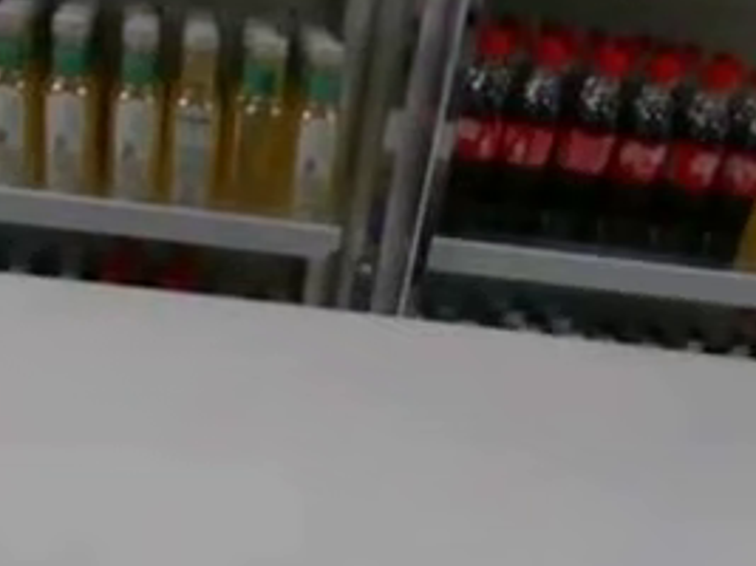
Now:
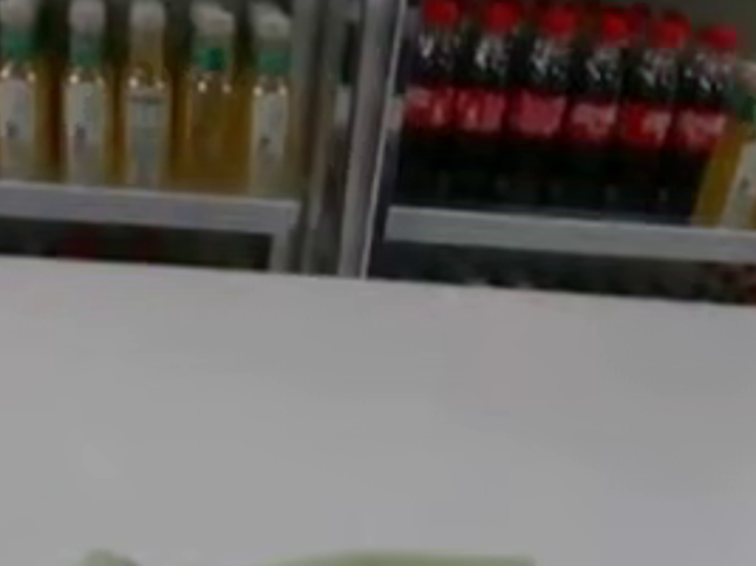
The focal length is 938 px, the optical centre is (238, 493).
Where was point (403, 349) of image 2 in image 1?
[453, 396]
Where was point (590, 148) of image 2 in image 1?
[636, 187]
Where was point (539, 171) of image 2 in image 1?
[585, 208]
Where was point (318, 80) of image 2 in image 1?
[365, 107]
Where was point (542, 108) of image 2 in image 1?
[590, 146]
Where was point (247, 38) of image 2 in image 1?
[299, 62]
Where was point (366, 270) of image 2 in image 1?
[406, 299]
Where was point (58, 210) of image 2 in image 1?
[101, 224]
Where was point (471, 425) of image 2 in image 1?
[522, 482]
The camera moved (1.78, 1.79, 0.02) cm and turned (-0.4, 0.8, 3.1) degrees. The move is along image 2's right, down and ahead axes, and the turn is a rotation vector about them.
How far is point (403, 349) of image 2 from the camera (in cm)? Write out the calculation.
Same point in image 1: (453, 396)
Lens distortion: small
Corrected for the turn = (453, 396) rotated by (0.4, -0.8, -3.1) degrees = (434, 379)
Parallax in x = 434 - 403 = 31 px
Pixels from centre = 434 - 238 = 196 px
Depth = (focal length * move right - pixels from centre * move ahead) / parallax = (938 * 1.78 - 196 * 0.02) / 31 = (1669.64 - 3.92) / 31 = 1665.72 / 31 = 53.7 cm
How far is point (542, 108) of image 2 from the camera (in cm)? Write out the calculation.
Same point in image 1: (590, 146)
Lens distortion: small
Corrected for the turn = (590, 146) rotated by (0.4, -0.8, -3.1) degrees = (557, 122)
Parallax in x = 557 - 542 = 15 px
Pixels from centre = 557 - 238 = 319 px
Depth = (focal length * move right - pixels from centre * move ahead) / parallax = (938 * 1.78 - 319 * 0.02) / 15 = (1669.64 - 6.38) / 15 = 1663.26 / 15 = 110.9 cm
